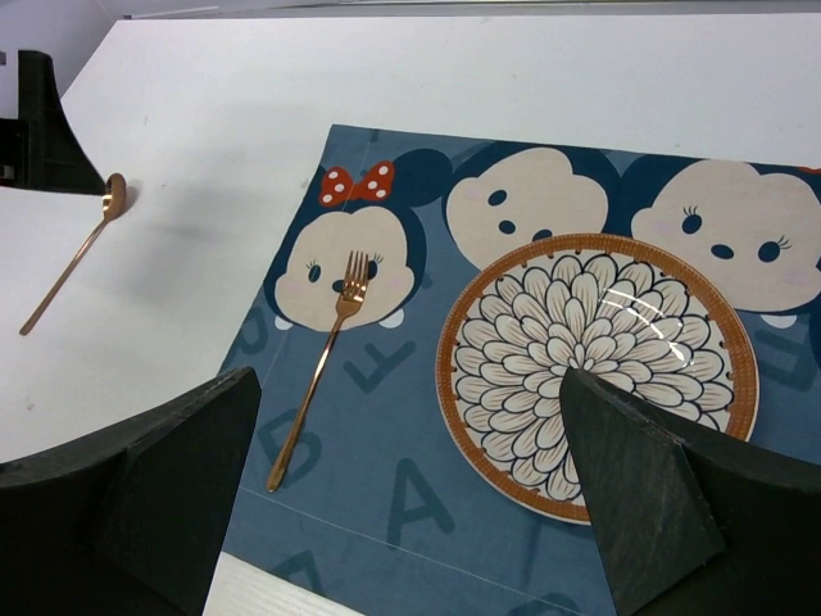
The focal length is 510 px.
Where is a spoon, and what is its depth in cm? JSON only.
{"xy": [116, 186], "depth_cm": 57.7}
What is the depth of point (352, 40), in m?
0.612
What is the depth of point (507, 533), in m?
0.337
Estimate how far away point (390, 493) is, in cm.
36.9
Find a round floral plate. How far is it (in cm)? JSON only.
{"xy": [603, 304], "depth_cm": 37.9}
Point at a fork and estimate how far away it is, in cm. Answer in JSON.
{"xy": [354, 288], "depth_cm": 45.4}
